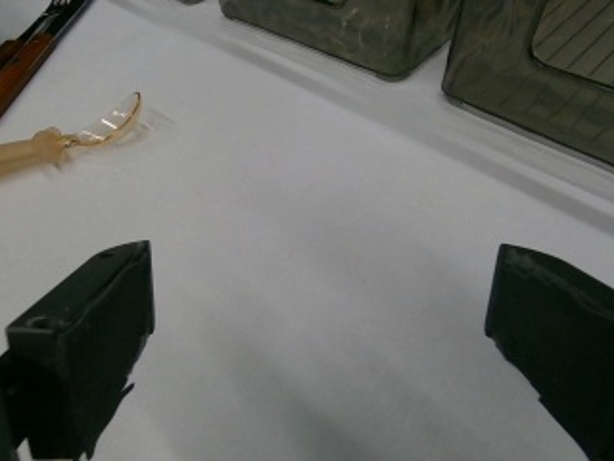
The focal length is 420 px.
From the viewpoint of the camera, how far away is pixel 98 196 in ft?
0.627

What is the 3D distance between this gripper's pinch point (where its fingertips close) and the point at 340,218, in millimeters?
61

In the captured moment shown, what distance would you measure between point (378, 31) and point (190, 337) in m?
0.168

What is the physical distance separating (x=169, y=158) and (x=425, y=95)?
13.1 centimetres

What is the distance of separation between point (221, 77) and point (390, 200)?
132mm

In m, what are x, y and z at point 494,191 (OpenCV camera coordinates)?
(0.075, -0.016, 0.173)

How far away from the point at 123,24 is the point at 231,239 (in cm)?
22.7

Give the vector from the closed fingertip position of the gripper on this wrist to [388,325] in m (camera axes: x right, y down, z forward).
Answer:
(0.026, 0.025, 0.030)

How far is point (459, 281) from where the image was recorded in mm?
150

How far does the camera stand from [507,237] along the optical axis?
6.29 inches

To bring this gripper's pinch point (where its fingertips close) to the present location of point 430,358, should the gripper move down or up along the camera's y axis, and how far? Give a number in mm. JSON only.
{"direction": "down", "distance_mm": 34}

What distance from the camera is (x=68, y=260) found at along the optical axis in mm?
171

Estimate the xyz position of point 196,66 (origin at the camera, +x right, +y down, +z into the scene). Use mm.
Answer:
(-68, -101, 251)

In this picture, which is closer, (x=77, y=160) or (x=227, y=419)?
(x=227, y=419)

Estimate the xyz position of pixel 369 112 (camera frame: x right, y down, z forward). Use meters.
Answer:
(0.030, -0.058, 0.209)

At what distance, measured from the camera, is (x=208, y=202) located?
0.600ft

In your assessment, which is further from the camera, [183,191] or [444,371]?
[183,191]

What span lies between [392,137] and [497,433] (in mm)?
127

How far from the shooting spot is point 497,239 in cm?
15.9

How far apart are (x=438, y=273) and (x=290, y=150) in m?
0.089

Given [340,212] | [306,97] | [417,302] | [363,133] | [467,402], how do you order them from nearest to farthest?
[467,402] < [417,302] < [340,212] < [363,133] < [306,97]

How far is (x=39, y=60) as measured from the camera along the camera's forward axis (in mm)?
267

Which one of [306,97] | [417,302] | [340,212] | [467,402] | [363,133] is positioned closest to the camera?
[467,402]

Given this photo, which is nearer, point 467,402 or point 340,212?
point 467,402

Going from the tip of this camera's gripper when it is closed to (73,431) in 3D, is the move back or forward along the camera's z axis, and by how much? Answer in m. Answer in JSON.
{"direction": "back", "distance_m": 0.053}

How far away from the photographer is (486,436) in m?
0.121

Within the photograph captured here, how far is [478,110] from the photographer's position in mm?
201
